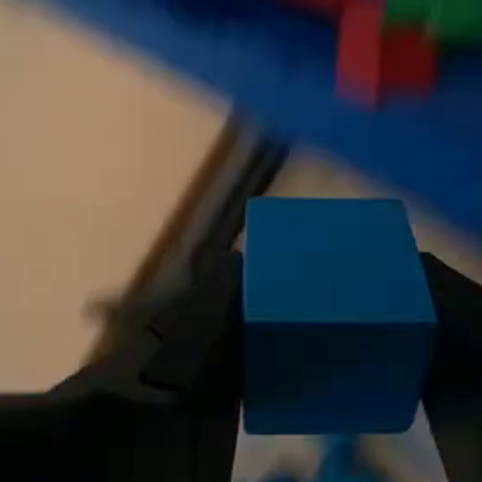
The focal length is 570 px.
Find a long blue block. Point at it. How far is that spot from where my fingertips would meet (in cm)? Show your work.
Where the fingertips would meet: at (332, 279), depth ≈ 11.0 cm
Long blue block: at (339, 309), depth ≈ 8.2 cm
Ahead = object depth - fingertip depth = 8.2 - 11.0 = -2.8 cm
Right of the fingertips ≈ -0.1 cm
Down from the fingertips ≈ 0.0 cm
Distance = √(ahead² + right² + down²) = √((-2.8)² + (-0.1)² + 0.0²) = 2.8 cm
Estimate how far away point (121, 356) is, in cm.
6.6
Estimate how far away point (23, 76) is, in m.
0.592
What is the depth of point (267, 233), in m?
0.095
